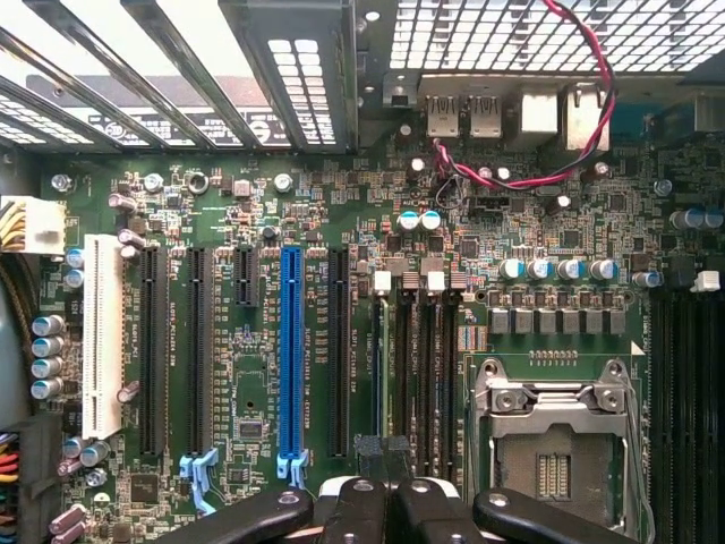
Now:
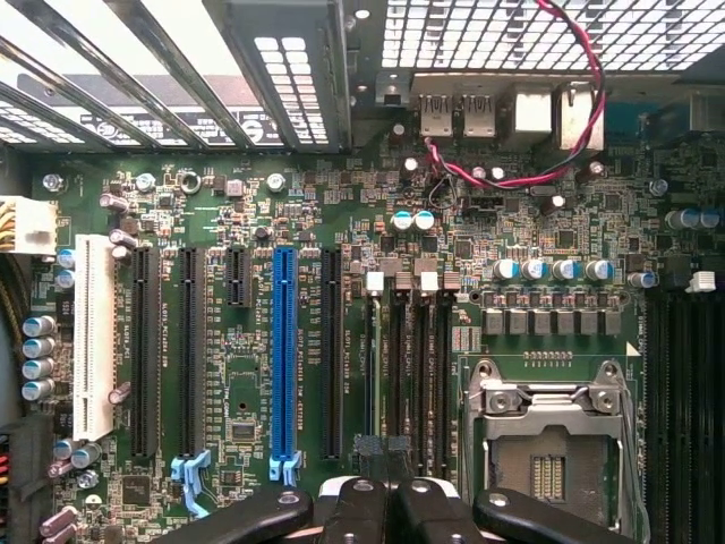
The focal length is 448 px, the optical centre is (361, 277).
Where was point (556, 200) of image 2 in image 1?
[562, 200]
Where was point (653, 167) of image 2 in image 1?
[657, 167]
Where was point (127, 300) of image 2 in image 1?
[135, 300]
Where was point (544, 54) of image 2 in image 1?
[551, 56]
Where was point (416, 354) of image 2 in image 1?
[422, 353]
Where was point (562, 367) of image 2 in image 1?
[567, 366]
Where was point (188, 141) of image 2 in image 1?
[196, 141]
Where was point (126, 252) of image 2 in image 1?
[134, 251]
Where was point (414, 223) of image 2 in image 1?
[420, 223]
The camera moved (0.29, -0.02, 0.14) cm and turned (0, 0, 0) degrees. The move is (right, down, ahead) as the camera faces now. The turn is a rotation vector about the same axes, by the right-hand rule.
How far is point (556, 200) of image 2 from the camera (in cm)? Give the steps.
In image 1: (562, 200)
Lens distortion: small
Corrected for the turn = (562, 200) rotated by (0, 0, 0) degrees = (562, 200)
Parallax in x = 562 − 556 = 6 px, too small to triangulate
Depth ≈ 18.8 cm
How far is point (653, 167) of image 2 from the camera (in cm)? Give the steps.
In image 1: (657, 167)
Lens distortion: small
Corrected for the turn = (657, 167) rotated by (0, 0, 0) degrees = (657, 167)
Parallax in x = 657 − 653 = 4 px, too small to triangulate
Depth ≈ 20.0 cm
